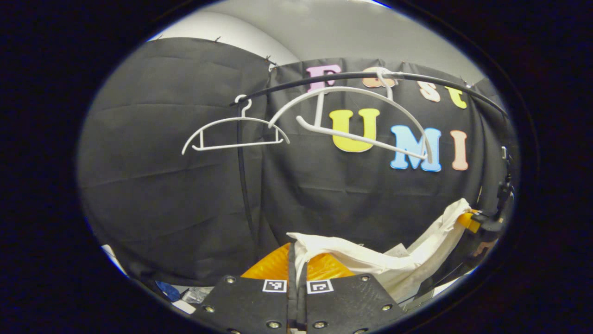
Is distance camera to point [282, 74] smaller than 20 inches? Yes or no?
no
Compared to the black curved rail at [369, 74], how much farther from the lens is point [269, 187]? I need it in inches. Roughly is fine. Just the number.
32
Need the camera-distance difference: point [305, 71] minus point [373, 228]. I need it in inches. Roughly is fine. Just the number.
8
Is point [349, 227] at less than 80 inches from the camera? Yes or no?
yes
I'm trying to figure out how much farther back point [281, 229] is than point [381, 79]. Any idea? I need it in inches. Roughly is fine. Just the number.
32
Quick check: how far is point [305, 71] from the black curved rail at [369, 74]? I need it in inches. Roughly is fine. Just the number.
41
